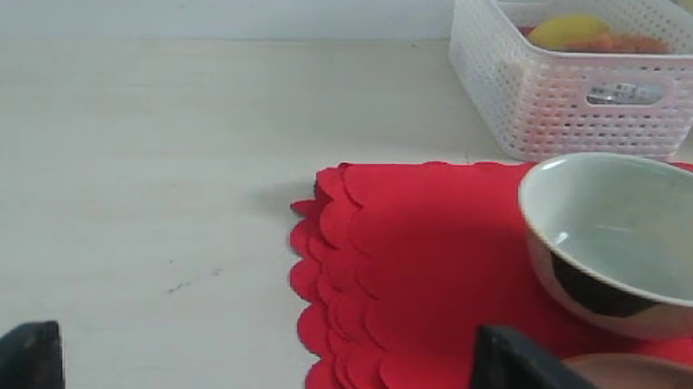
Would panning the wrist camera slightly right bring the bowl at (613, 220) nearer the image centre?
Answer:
yes
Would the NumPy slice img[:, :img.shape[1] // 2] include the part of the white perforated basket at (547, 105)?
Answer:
no
